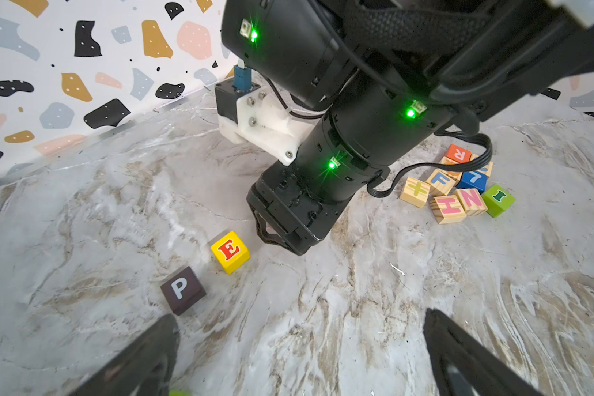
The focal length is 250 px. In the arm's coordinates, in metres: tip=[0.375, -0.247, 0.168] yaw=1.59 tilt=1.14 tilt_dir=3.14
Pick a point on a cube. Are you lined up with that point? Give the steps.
Cube: pixel (445, 206)
Spot straight below the gripper: (296, 365)
Offset right in the picture ≈ 0.181 m
Offset up in the picture ≈ 0.150 m
Picture right, in the arm's axes = (cos(yaw), sin(yaw)) = (cos(1.59), sin(1.59)) = (-0.019, 1.000)
Picture up, in the arm's axes = (-sin(yaw), cos(yaw)) = (-1.000, -0.019)
Move = offset right * picture right + offset up * picture up = 0.181 * (-0.019, 1.000) + 0.150 * (-1.000, -0.019) = (-0.153, 0.178) m
New position = tip + move = (0.375, -0.247) + (-0.153, 0.178) = (0.222, -0.069) m
Distance to move = sqrt((-0.153)^2 + 0.178^2) = 0.235 m
Lined up (within 0.02 m)? 0.235 >= 0.02, so no
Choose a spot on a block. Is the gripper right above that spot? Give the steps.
Block: pixel (499, 200)
Spot straight below the gripper: (296, 365)
Offset right in the picture ≈ 0.250 m
Offset up in the picture ≈ 0.156 m
Picture right, in the arm's axes = (cos(yaw), sin(yaw)) = (cos(1.59), sin(1.59)) = (-0.019, 1.000)
Picture up, in the arm's axes = (-sin(yaw), cos(yaw)) = (-1.000, -0.019)
Move = offset right * picture right + offset up * picture up = 0.250 * (-0.019, 1.000) + 0.156 * (-1.000, -0.019) = (-0.161, 0.247) m
New position = tip + move = (0.375, -0.247) + (-0.161, 0.247) = (0.214, 0.000) m
Distance to move = sqrt((-0.161)^2 + 0.247^2) = 0.295 m
Lined up (within 0.02 m)? 0.295 >= 0.02, so no
